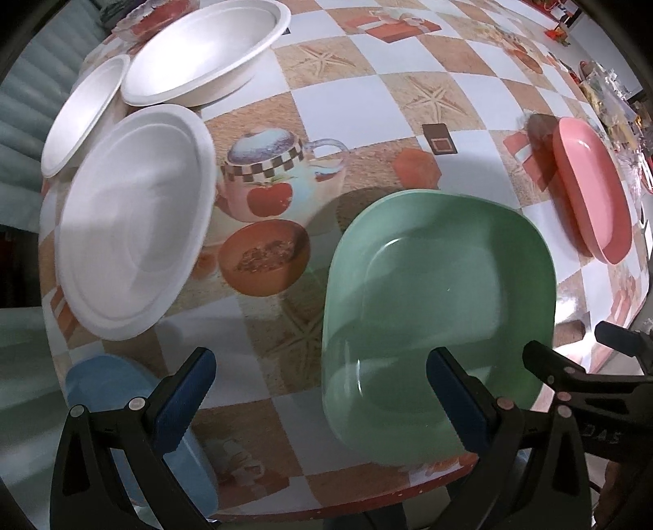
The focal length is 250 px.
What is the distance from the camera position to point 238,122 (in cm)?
18.0

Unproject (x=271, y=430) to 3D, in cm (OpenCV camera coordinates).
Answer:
(-4.1, 12.5, 17.7)

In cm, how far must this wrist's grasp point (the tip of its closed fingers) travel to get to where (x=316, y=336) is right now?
4.7

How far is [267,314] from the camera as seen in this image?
17.8cm

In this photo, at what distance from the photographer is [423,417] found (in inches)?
6.32

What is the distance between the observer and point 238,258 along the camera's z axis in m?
0.179

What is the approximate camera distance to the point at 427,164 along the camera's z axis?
0.578 feet

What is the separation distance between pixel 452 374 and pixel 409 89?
23.9cm

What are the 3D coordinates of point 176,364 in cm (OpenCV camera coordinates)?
(-12.2, 7.3, 17.9)

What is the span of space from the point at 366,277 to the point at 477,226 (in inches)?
3.65

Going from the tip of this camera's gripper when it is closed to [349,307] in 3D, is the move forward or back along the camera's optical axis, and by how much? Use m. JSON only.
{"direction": "forward", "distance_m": 0.033}

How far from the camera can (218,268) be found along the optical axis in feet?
0.587

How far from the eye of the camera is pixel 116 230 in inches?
6.88

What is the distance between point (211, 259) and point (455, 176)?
208mm

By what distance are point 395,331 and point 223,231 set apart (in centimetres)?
14.7

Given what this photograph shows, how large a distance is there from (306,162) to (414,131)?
9.8 centimetres

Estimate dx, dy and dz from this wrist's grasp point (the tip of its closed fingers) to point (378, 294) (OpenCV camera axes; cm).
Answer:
(4.0, -2.3, 3.9)

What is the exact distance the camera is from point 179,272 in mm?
132

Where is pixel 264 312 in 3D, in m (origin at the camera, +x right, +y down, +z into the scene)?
(-0.041, 0.025, 0.178)

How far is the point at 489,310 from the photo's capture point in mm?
166

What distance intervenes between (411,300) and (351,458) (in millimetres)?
145

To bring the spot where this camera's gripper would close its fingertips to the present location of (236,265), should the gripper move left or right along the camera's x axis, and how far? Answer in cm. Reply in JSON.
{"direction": "left", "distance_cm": 6.3}
